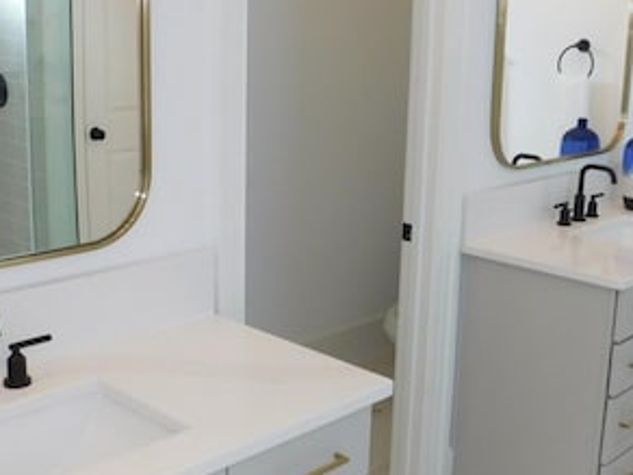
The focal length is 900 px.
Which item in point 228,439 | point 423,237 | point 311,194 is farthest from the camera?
point 311,194

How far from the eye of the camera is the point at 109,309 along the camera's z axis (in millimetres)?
1791

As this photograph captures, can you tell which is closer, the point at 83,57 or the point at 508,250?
the point at 83,57

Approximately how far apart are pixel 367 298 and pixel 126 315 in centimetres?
221

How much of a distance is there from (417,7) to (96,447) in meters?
1.46

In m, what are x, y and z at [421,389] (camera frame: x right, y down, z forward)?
(0.31, 0.44, 2.64)

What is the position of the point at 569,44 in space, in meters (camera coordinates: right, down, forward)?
(0.81, -0.62, 2.86)

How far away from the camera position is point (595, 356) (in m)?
2.38

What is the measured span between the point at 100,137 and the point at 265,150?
1679 millimetres

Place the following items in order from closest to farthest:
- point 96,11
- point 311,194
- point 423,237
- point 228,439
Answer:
point 228,439
point 96,11
point 423,237
point 311,194

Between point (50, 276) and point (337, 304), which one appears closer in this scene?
point (50, 276)

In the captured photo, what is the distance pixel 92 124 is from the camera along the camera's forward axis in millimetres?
1736

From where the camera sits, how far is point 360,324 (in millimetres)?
3936

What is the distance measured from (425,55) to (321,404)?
1216 mm

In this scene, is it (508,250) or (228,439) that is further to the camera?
(508,250)

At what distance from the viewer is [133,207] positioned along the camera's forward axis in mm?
1809

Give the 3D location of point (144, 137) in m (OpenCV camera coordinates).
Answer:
(-0.34, -0.20, 1.80)

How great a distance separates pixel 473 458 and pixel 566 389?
415 millimetres

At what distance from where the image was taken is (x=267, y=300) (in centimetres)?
355

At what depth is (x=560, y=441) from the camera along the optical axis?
98.0 inches

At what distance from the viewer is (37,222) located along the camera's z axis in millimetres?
1685

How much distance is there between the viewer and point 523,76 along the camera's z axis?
106 inches

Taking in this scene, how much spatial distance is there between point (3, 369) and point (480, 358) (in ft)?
4.73
